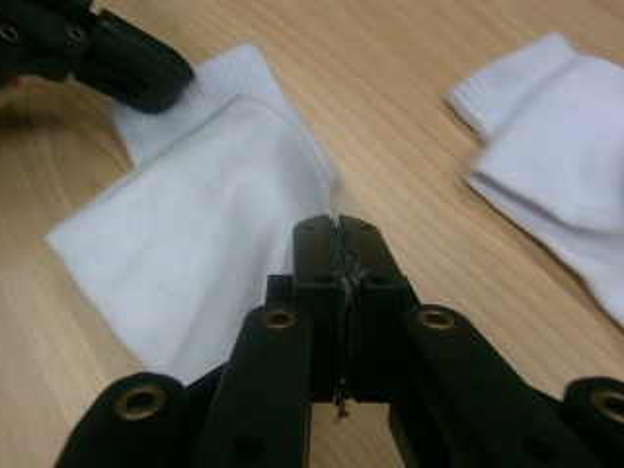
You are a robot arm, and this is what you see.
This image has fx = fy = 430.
distance from the surface at (340, 65) to the surface at (32, 114) is roughly 6 inches
Seen from the camera, of the surface at (312, 199) and the surface at (369, 162) the further one is the surface at (369, 162).
The surface at (490, 90) and the surface at (312, 199) sit about 4 inches from each other.
The distance between the lens and the surface at (227, 270) is 5 inches.
The scene depth at the surface at (125, 330) is 5 inches.
From the lens, the surface at (32, 114) is about 7 inches away.
From the surface at (369, 162) to the surface at (125, 330) it is 4 inches.
The camera sees the surface at (340, 65) at a depth of 8 inches.
